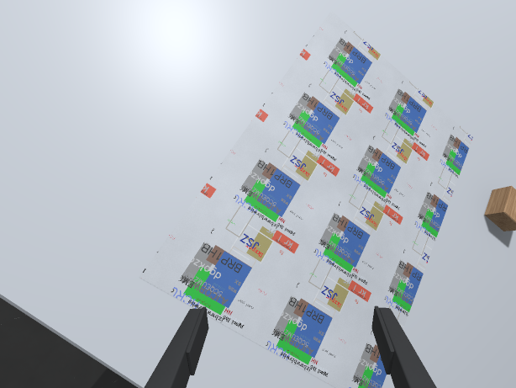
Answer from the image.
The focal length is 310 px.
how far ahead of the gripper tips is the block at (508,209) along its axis The along-axis distance from the fingertips to the block at (508,209) works out to 19.9 centimetres.
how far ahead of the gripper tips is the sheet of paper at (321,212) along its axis The along-axis distance from the fingertips to the sheet of paper at (321,212) works out to 14.8 centimetres.
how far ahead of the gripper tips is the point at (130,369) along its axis The along-axis distance from the fingertips to the point at (130,369) works out to 4.8 centimetres.
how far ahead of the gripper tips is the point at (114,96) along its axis The along-axis distance from the fingertips to the point at (114,96) works out to 14.1 centimetres.
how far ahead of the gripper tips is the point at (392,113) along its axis The along-axis distance from the fingertips to the point at (392,113) works out to 23.3 centimetres.
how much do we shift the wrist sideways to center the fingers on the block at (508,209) The lateral move that lines the hand up with the block at (508,209) is 22.5 centimetres to the right.
